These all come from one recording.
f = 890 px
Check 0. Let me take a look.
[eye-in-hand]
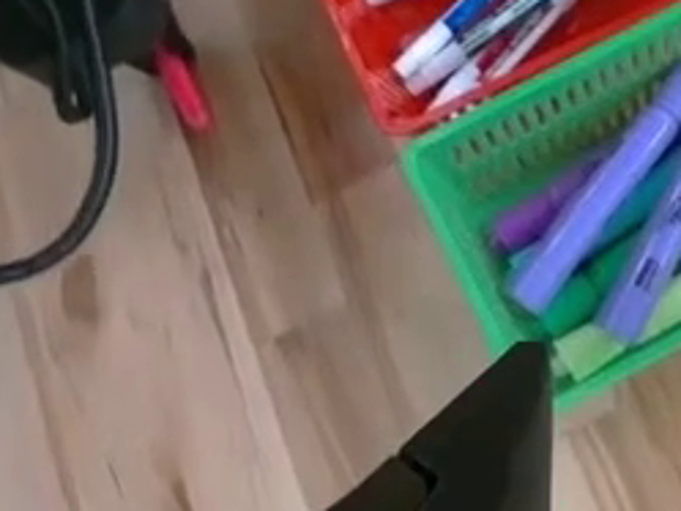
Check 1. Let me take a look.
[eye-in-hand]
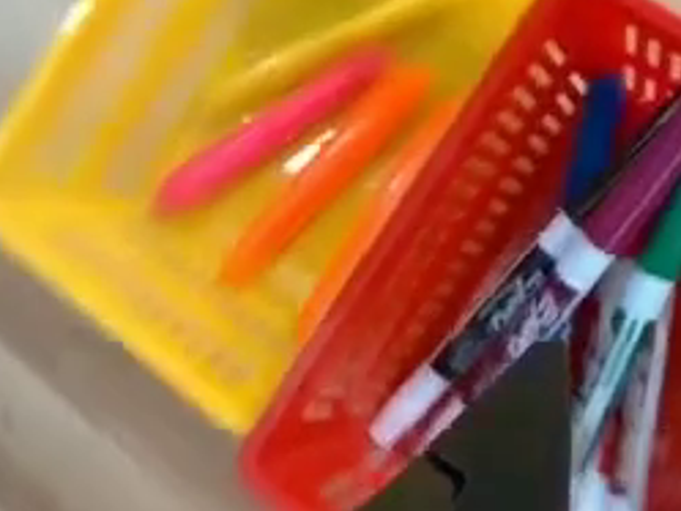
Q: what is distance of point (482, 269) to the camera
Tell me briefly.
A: I'd say 0.262 meters.
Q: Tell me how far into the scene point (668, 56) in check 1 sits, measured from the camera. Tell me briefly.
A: 0.201 meters, roughly.
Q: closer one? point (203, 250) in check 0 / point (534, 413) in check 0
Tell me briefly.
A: Point (534, 413) in check 0 is closer to the camera.
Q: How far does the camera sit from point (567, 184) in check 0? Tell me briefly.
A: Approximately 0.343 meters.
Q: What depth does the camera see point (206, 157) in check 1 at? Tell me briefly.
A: I'd say 0.294 meters.
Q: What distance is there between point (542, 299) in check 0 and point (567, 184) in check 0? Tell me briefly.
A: Around 0.053 meters.
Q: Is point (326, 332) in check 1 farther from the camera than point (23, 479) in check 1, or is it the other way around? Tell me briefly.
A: Point (23, 479) in check 1 is farther.
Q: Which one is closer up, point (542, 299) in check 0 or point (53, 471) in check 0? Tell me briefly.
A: The nearer one is point (542, 299) in check 0.
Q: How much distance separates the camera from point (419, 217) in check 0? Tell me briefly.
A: It's 0.383 meters away.
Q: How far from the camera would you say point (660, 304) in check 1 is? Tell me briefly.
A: I'd say 0.212 meters.
